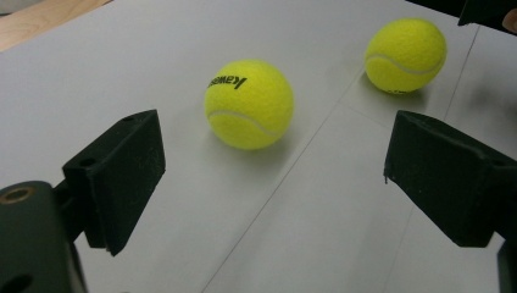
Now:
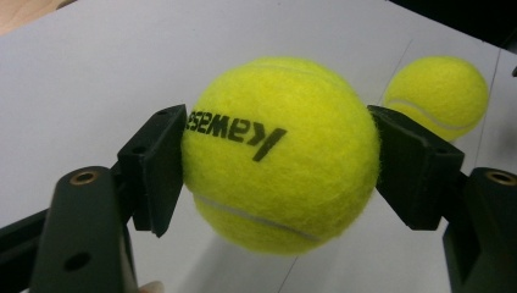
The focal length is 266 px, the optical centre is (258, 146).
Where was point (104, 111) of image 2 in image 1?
[139, 73]
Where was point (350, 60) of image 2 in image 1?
[340, 37]
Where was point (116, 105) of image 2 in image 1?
[148, 69]
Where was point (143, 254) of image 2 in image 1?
[168, 165]
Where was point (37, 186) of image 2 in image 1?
[92, 120]
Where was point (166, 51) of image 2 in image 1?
[187, 32]
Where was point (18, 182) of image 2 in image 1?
[79, 117]
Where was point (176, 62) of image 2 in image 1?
[195, 40]
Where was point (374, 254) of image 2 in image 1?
[353, 173]
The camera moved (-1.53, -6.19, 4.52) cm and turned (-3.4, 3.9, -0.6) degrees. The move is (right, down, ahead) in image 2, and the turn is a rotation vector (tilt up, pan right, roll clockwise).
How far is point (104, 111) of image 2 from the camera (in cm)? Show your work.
In image 1: (139, 73)
Lens distortion: small
With the camera's turn undone = (139, 73) rotated by (3.4, -3.9, 0.6) degrees = (115, 51)
Parallax in y = 51 - 111 = -60 px
Pixels from centre = 51 - 146 = -95 px
Depth = (focal length * move down - pixels from centre * move ahead) / parallax = (266 * (-6.19) - (-95) * 4.52) / (-60) = (-1646.54 - (-429.4)) / (-60) = -1217.14 / (-60) = 20.3 cm
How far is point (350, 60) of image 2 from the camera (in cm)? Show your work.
In image 1: (340, 37)
Lens distortion: small
With the camera's turn undone = (340, 37) rotated by (3.4, -3.9, 0.6) degrees = (324, 21)
Parallax in y = 21 - 60 = -39 px
Pixels from centre = 21 - 146 = -125 px
Depth = (focal length * move down - pixels from centre * move ahead) / parallax = (266 * (-6.19) - (-125) * 4.52) / (-39) = (-1646.54 - (-565)) / (-39) = -1081.54 / (-39) = 27.7 cm
